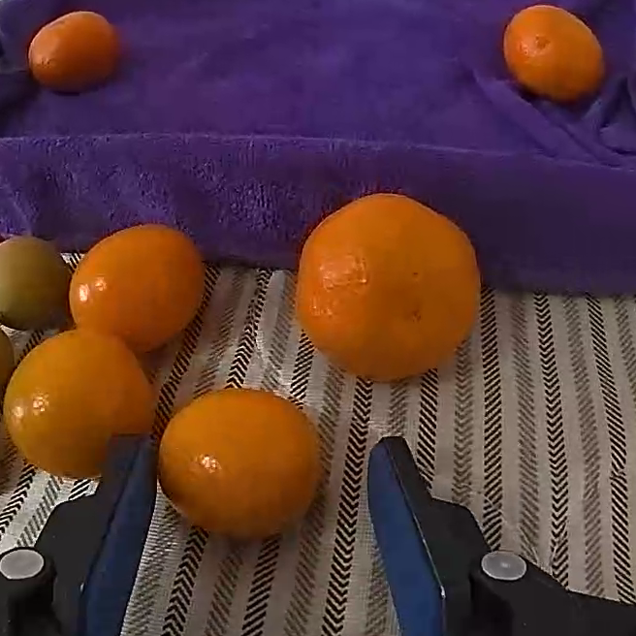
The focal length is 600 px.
Query: Is the grey checked fabric at x=597, y=407 on the right-hand or left-hand side of the big orange at x=387, y=289 in this picture?
Result: right
Query: Which is it for the big orange at x=387, y=289 to reach the purple towel at x=296, y=75: farther from the camera, or closer to it?
Result: farther
Query: Which is it in the photo: is the purple towel at x=296, y=75 to the left or to the right of the grey checked fabric at x=597, y=407?
Result: left
Query: Depth from the camera, the purple towel at x=296, y=75 as reference: is the grey checked fabric at x=597, y=407 closer or farther?
Result: closer
